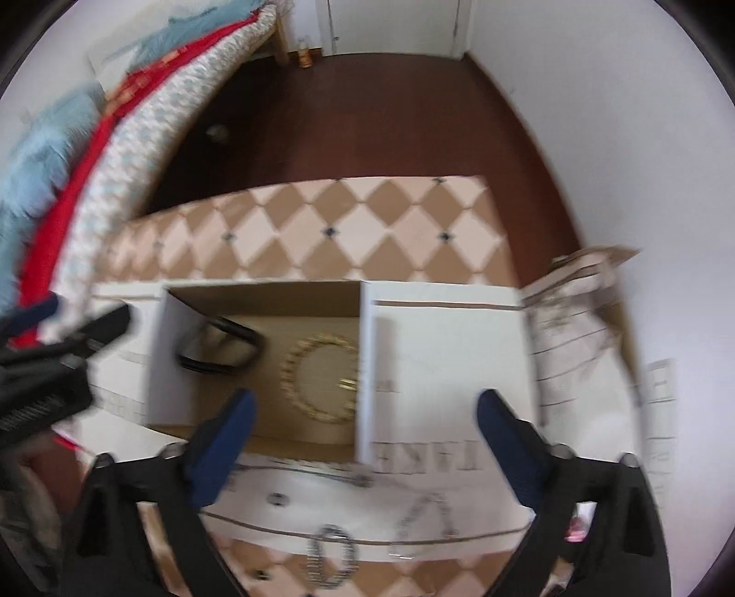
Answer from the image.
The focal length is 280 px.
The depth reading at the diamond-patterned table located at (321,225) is 292 mm.
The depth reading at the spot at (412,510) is 201 mm.
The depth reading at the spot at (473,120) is 1005 mm.
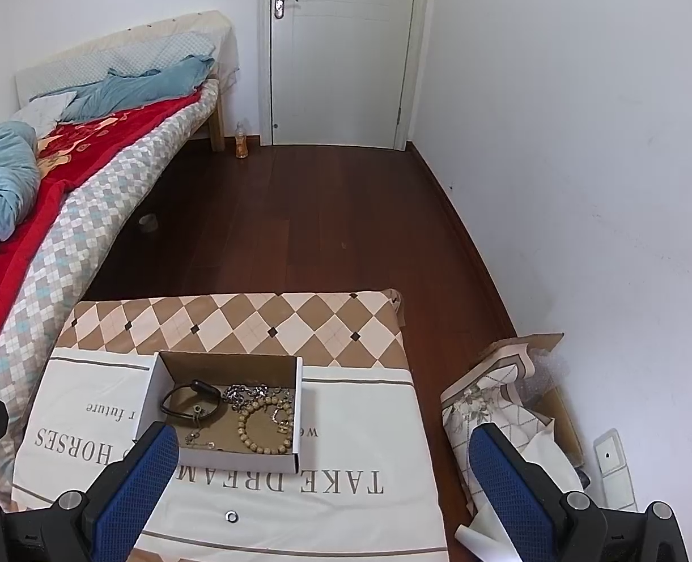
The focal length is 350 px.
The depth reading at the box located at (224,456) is 308 mm.
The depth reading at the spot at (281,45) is 1687 mm.
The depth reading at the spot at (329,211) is 1587 mm.
